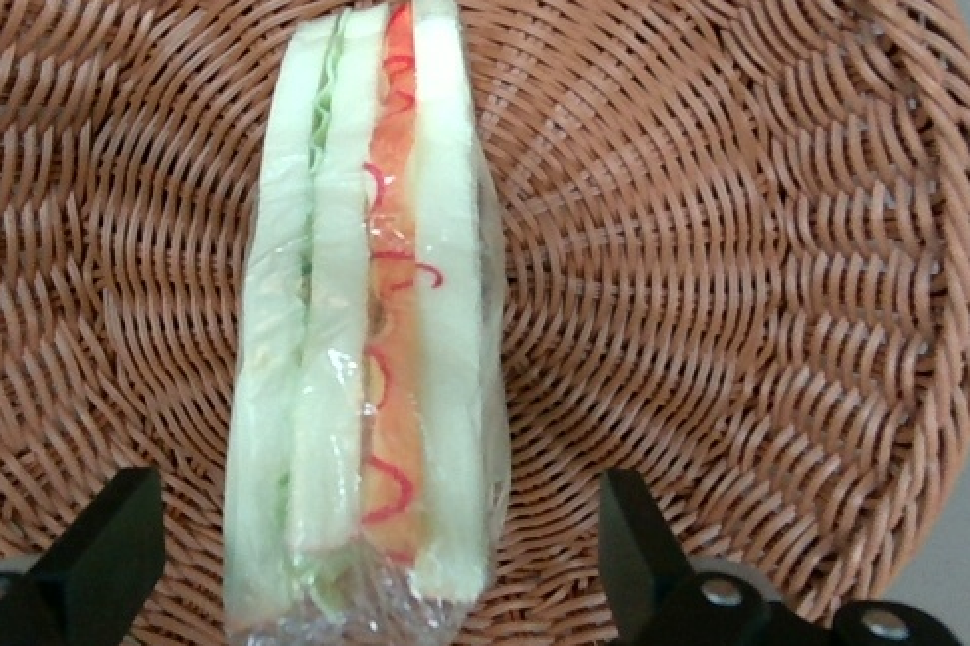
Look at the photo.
Q1. In the camera image, is it false that the basket weave located at <758, 247> isn't on the sandwich located at <370, 326>'s left?
A1. No.

Q2. Is the sandwich located at <370, 326>'s pixel column index in the image lower than the basket weave located at <758, 247>'s?
A2. Yes.

Q3. Dragging both straight at the camera, does the sandwich located at <370, 326> reach it before the basket weave located at <758, 247>?
A3. Yes.

Q4. If the sandwich located at <370, 326> and the basket weave located at <758, 247> swapped places, would the sandwich located at <370, 326> end up farther from the camera than it is now?
A4. Yes.

